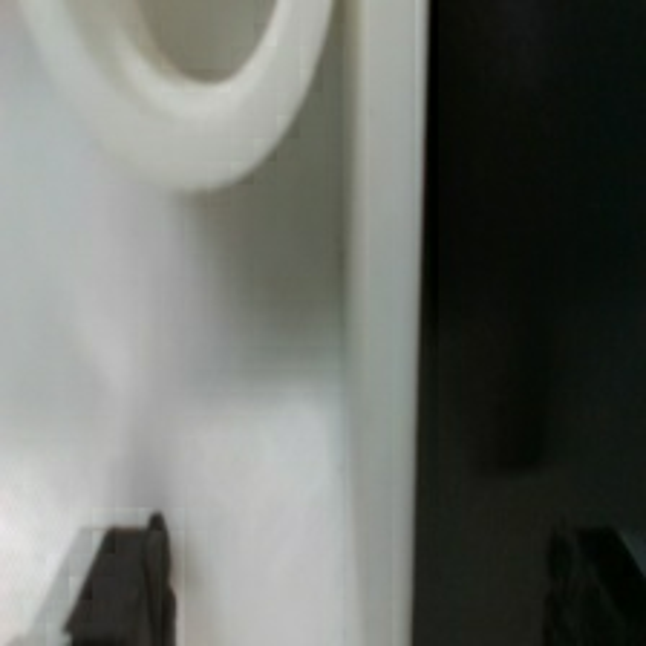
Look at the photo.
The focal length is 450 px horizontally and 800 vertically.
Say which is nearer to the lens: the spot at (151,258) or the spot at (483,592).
the spot at (151,258)
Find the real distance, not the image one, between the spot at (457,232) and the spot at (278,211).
33 mm
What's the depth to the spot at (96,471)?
84 mm
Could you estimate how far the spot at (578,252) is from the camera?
86 mm
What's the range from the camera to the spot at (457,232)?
83 mm
